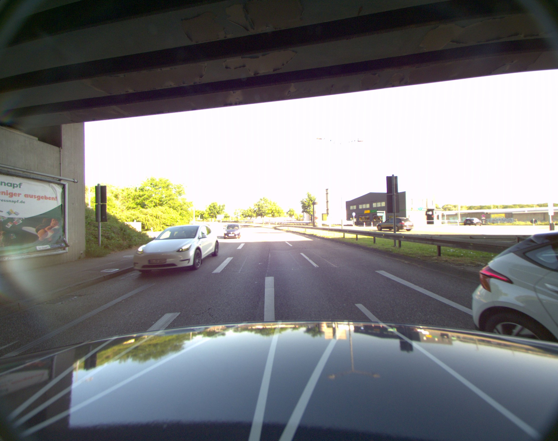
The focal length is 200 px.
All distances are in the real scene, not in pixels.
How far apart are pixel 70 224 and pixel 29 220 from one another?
139 centimetres

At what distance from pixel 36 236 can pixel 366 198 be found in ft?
178

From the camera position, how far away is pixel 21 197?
250 inches

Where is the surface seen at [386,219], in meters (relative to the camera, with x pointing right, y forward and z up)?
(24.60, 45.24, 0.80)

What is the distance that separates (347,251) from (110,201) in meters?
53.6

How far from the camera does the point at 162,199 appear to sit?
5178 cm

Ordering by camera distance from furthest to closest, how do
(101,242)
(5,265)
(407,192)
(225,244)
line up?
1. (407,192)
2. (225,244)
3. (101,242)
4. (5,265)

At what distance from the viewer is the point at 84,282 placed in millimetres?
5639

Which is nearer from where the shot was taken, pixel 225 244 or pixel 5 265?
pixel 5 265

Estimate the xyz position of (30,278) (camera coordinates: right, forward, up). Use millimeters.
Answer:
(-7583, 5954, -1695)

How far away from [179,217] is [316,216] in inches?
1306

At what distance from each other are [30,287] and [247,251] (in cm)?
785

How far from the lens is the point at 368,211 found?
5004 cm

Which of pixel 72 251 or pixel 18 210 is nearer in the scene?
pixel 18 210

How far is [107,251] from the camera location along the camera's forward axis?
10120mm

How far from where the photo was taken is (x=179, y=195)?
58102 mm

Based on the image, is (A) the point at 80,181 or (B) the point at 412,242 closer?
(B) the point at 412,242

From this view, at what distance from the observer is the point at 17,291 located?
4891 millimetres

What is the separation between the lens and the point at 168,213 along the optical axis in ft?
147

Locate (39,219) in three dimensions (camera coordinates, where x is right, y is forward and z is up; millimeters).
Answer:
(-8294, 6757, 102)

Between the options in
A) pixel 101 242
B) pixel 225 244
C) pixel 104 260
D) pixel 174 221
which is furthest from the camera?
pixel 174 221

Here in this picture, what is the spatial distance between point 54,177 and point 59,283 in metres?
4.51

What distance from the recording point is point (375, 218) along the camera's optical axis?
54.1 meters
